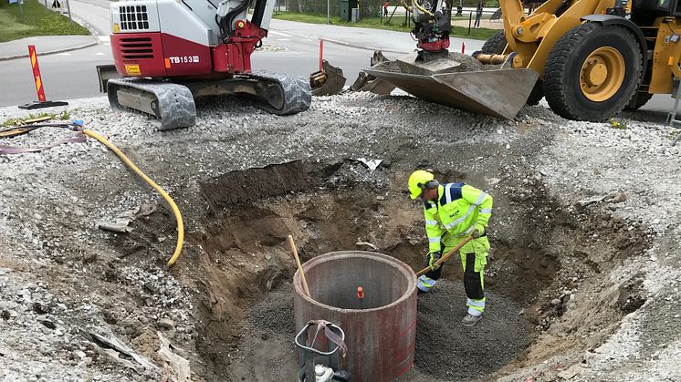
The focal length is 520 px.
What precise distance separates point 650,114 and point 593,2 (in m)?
3.76

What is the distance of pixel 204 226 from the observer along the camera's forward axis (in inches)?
245

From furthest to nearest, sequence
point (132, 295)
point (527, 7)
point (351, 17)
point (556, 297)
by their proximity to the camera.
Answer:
point (351, 17) > point (527, 7) > point (556, 297) > point (132, 295)

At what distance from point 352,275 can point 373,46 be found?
61.0 feet

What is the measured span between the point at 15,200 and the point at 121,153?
55.5 inches

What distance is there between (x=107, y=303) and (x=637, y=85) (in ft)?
26.8

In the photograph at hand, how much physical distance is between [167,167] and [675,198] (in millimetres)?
5907

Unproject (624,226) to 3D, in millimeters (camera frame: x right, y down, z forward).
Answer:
(3019, 378, 5512)

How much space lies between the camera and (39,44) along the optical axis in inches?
815

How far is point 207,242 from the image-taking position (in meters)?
6.21

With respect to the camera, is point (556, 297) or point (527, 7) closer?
point (556, 297)

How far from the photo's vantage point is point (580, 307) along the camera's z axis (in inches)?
198

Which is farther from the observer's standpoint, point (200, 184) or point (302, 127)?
point (302, 127)

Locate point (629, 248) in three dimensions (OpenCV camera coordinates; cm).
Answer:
(292, 58, 525)

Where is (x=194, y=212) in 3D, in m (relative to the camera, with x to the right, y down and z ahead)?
(-1.74, 0.26, 6.22)

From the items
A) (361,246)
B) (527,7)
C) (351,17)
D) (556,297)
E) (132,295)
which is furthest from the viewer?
(351,17)

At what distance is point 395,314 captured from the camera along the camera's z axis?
4898 millimetres

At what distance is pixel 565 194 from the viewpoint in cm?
636

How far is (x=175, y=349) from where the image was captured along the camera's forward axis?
4410 mm

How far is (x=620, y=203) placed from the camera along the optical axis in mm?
5852

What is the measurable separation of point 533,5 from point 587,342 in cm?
660

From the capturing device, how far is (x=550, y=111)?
823 cm

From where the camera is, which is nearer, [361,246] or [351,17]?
[361,246]
